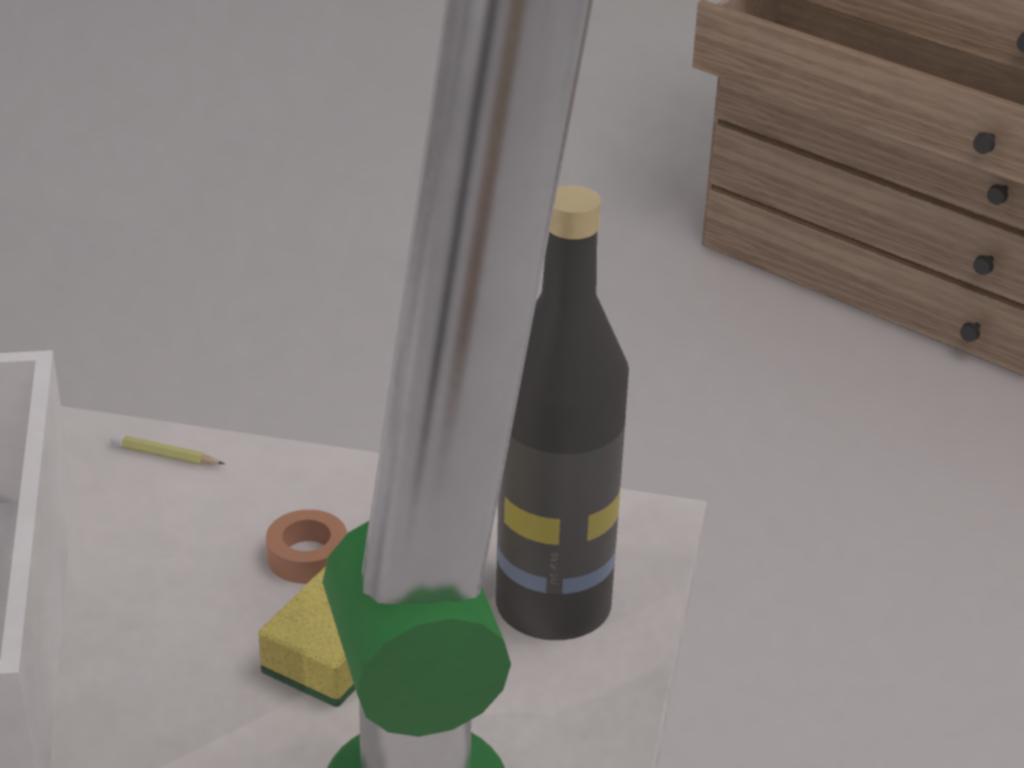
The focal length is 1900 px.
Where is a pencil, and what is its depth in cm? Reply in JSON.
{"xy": [163, 450], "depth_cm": 134.3}
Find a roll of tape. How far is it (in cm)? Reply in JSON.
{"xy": [299, 532], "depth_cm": 127.2}
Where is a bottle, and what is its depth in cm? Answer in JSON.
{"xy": [564, 445], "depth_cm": 111.4}
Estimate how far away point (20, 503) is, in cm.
111.6
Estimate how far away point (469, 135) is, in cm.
80.5
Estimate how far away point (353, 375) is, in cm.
256.3
